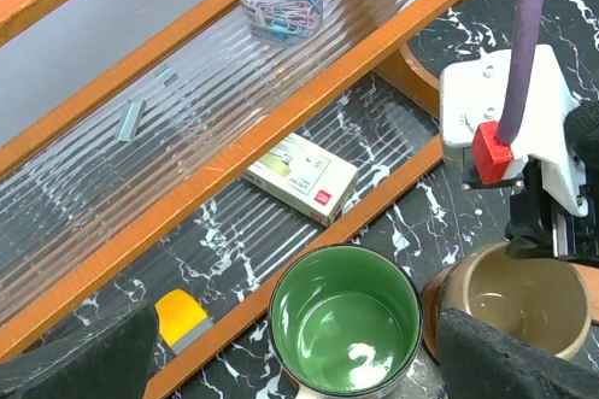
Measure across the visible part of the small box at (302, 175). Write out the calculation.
Actual size ≈ 6.2 cm
Opposite edges: (286, 204), (319, 146)
Apparent size = √((319 - 286)² + (204 - 146)²) = 67 px
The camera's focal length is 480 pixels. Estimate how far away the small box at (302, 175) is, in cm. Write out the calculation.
Distance from the camera = focal length × actual size / apparent size = 480 × 6.2 / 67 = 44.4 cm
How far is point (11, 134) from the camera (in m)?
0.346
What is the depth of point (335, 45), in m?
0.346
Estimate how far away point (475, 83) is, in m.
0.198
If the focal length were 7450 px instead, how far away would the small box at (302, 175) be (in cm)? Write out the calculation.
Distance from the camera = focal length × actual size / apparent size = 7450 × 6.2 / 67 = 689.4 cm
